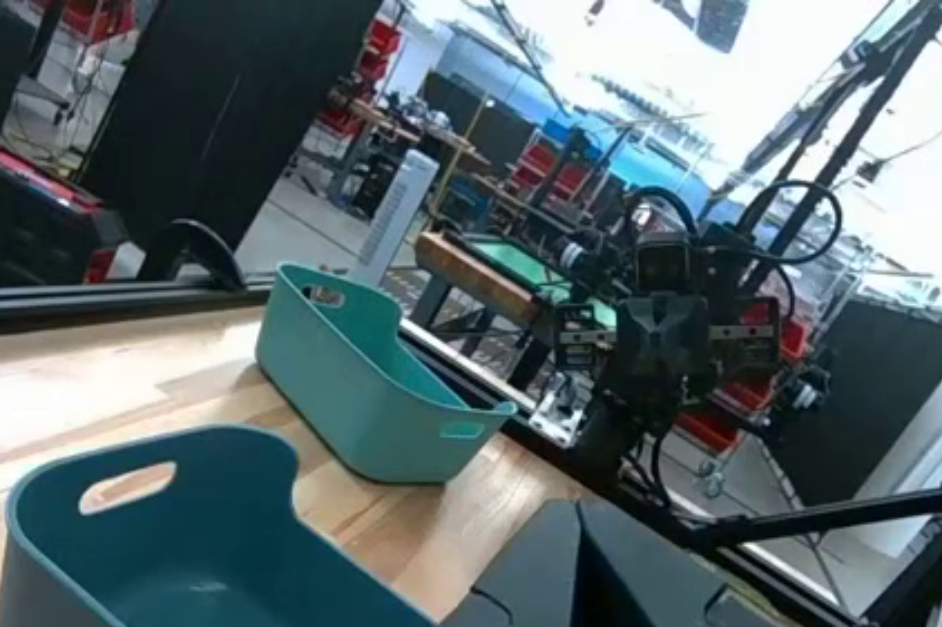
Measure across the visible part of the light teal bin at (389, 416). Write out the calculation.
Physical size ≈ 19.7 cm
Edges: (270, 298), (465, 465)
Size in the image = √((465 - 270)² + (465 - 298)²) = 257 px
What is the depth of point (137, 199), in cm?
292.3
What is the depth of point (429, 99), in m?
4.739
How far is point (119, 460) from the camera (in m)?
0.266
